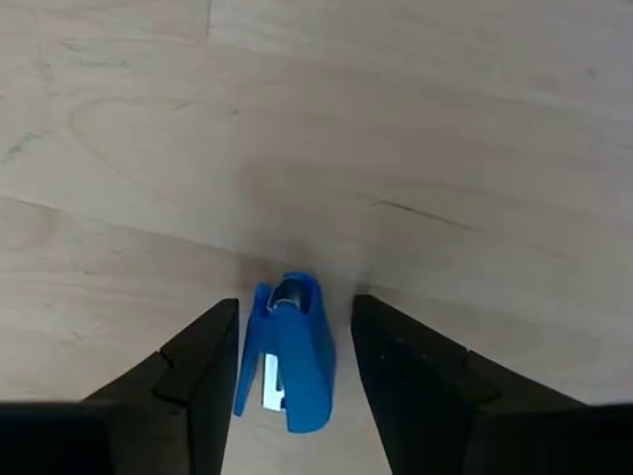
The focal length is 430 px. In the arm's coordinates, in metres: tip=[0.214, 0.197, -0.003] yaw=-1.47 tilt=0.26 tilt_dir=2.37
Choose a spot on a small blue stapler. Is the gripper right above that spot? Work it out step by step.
Small blue stapler: at (286, 354)
Spot straight below the gripper: (295, 312)
Error right in the image ≈ 0.000 m
Error up in the image ≈ 0.000 m
Image right, in the arm's axes = (cos(yaw), sin(yaw)) = (cos(-1.47), sin(-1.47)) = (0.101, -0.995)
Image up, in the arm's axes = (-sin(yaw), cos(yaw)) = (0.995, 0.101)
Move = error right * image right + error up * image up = 0.000 * (0.101, -0.995) + 0.000 * (0.995, 0.101) = (0.000, 0.000) m
Goal = tip + move = (0.214, 0.197) + (0.000, 0.000) = (0.214, 0.197) m
Length of the move = sqrt(0.000^2 + 0.000^2) = 0.000 m
Lined up (within 0.02 m)? 0.000 < 0.02, so yes
